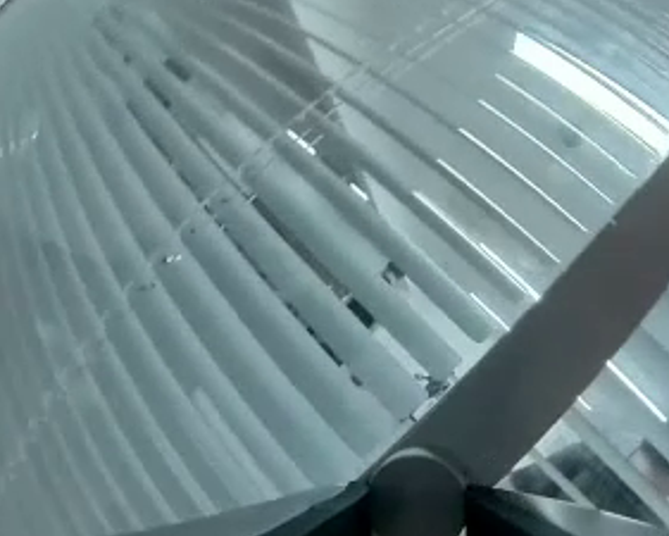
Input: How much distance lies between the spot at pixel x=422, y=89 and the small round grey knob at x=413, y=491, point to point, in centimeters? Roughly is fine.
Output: Roughly 18 cm in a straight line.
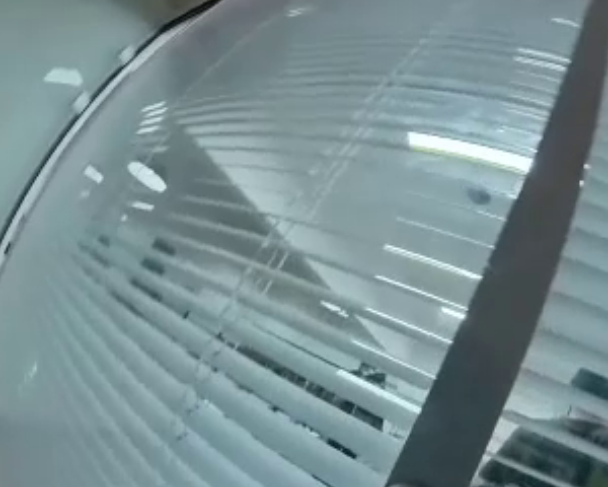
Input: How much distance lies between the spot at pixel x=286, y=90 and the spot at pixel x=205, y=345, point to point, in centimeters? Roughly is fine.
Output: Roughly 28 cm in a straight line.
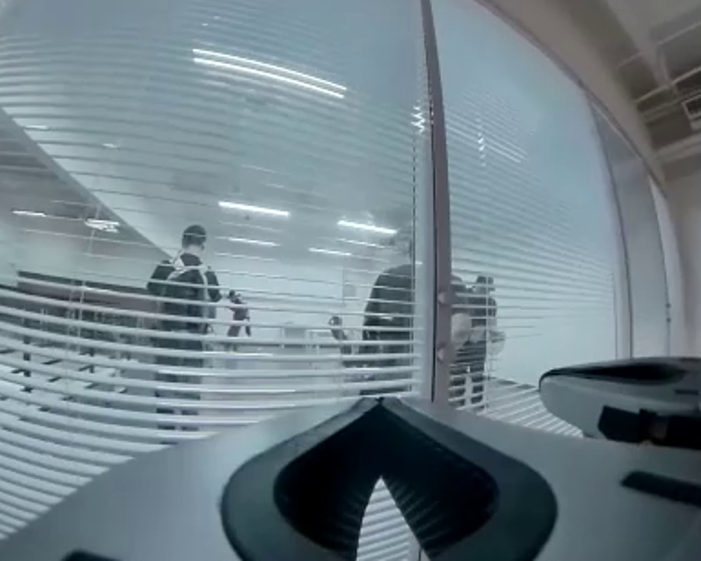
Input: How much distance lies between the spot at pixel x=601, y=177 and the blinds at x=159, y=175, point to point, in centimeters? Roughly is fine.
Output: Roughly 140 cm in a straight line.
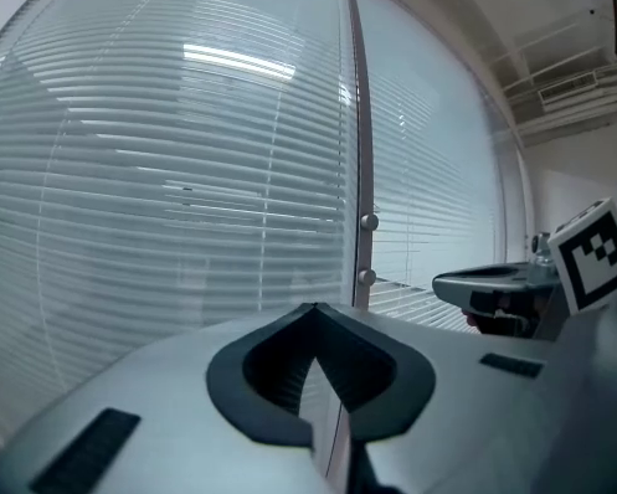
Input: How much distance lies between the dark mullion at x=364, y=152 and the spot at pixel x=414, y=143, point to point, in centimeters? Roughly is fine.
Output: Roughly 19 cm in a straight line.
